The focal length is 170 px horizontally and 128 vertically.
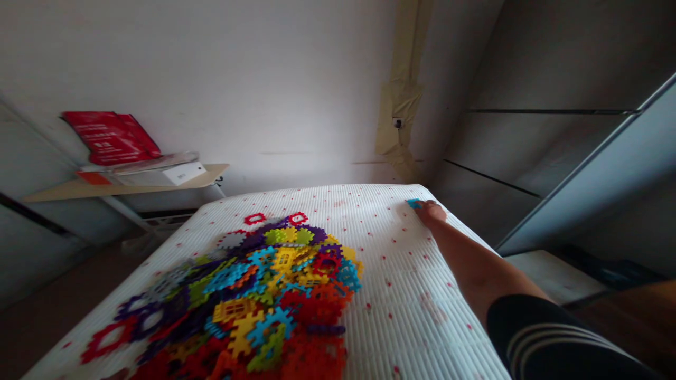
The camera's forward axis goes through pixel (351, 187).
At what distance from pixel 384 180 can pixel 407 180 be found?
0.742ft

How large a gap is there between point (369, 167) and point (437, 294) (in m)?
1.24

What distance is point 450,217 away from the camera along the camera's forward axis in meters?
0.52

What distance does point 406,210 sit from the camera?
55.8 cm

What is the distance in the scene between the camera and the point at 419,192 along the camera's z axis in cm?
64.5

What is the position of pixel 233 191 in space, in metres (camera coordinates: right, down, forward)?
(-0.919, 0.038, 1.301)

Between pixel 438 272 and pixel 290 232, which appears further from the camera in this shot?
pixel 290 232

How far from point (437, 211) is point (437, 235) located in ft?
0.39

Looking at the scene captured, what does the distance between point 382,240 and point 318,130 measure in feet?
3.65

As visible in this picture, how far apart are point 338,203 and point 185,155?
3.730 ft

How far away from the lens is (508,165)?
0.79 m

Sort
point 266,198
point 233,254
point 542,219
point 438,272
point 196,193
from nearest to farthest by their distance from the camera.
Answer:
point 438,272
point 233,254
point 266,198
point 542,219
point 196,193

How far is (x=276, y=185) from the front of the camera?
1409 millimetres

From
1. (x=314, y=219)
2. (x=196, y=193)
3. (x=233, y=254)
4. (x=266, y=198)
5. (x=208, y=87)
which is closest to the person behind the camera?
(x=233, y=254)

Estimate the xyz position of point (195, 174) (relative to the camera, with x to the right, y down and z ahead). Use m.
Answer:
(-0.959, -0.113, 1.028)

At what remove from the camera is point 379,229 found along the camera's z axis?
0.47 metres

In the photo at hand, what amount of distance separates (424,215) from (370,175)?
3.420ft

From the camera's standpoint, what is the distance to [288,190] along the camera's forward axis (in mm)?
657

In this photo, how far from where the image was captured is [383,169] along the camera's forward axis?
57.93 inches

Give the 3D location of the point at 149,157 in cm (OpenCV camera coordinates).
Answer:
(-121.8, -24.4, 100.3)

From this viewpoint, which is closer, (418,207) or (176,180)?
(418,207)

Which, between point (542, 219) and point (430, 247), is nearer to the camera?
point (430, 247)

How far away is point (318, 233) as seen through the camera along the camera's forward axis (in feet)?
1.45
